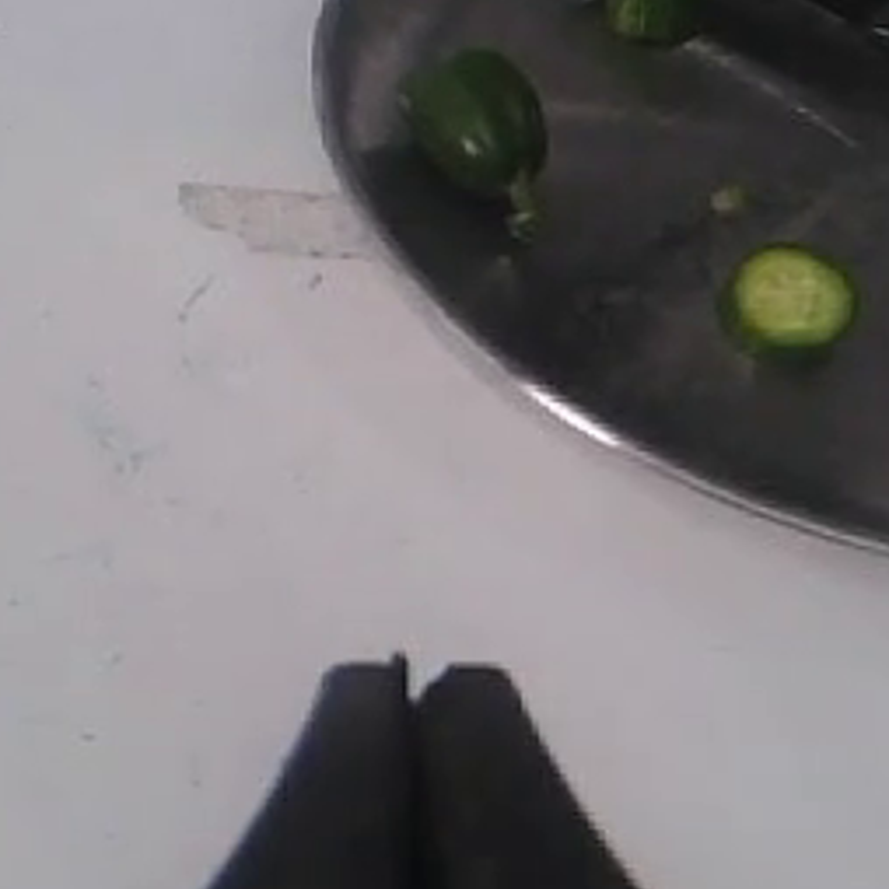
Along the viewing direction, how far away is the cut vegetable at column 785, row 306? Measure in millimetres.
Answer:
330 millimetres
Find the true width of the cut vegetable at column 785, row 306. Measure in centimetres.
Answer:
2.5 centimetres
